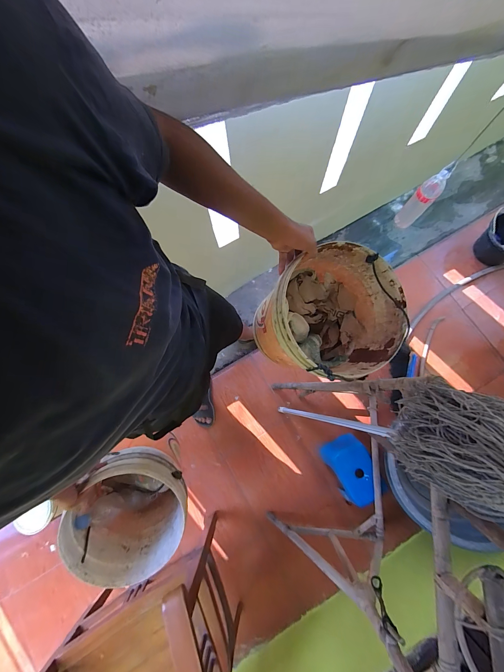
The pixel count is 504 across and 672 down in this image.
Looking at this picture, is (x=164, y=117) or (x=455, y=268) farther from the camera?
(x=455, y=268)

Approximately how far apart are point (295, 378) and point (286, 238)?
3.187 feet

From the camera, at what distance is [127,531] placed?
867 millimetres

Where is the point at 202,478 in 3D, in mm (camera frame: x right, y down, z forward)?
(-252, 727, 1370)

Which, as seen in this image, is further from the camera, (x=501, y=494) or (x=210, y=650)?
(x=210, y=650)

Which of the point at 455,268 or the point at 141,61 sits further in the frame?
the point at 455,268

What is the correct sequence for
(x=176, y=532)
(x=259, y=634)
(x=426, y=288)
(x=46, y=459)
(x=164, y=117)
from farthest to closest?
1. (x=426, y=288)
2. (x=259, y=634)
3. (x=176, y=532)
4. (x=164, y=117)
5. (x=46, y=459)

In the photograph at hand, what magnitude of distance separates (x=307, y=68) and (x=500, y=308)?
5.730ft

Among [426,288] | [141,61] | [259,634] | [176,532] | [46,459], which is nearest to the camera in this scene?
[46,459]

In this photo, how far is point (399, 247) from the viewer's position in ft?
5.397

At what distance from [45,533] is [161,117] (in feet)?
5.977

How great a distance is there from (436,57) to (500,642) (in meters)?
0.948

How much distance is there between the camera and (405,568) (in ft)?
5.084

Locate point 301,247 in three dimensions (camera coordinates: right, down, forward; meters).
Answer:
(0.102, -0.182, 0.552)

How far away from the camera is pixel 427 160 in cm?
147.2

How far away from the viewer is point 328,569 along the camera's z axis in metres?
0.937

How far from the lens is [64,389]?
0.189 meters

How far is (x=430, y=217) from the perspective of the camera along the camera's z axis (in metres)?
1.733

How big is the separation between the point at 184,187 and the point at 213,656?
121.8 cm

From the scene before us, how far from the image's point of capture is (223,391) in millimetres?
1462

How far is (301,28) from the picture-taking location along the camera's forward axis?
32.1 centimetres

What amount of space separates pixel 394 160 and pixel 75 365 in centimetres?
162.3

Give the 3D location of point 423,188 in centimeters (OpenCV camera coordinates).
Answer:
(67.9, -58.5, 106.9)
